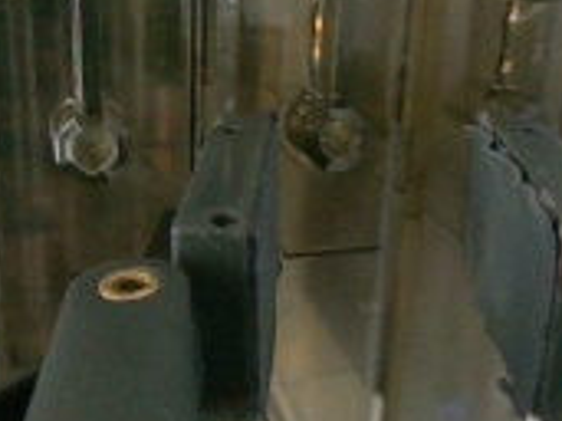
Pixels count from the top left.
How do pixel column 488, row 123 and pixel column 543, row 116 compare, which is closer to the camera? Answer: pixel column 488, row 123
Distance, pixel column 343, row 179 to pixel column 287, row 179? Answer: 0.9 centimeters
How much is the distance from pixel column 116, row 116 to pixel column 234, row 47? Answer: 1.9 centimeters
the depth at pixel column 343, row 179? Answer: 10.5 centimeters
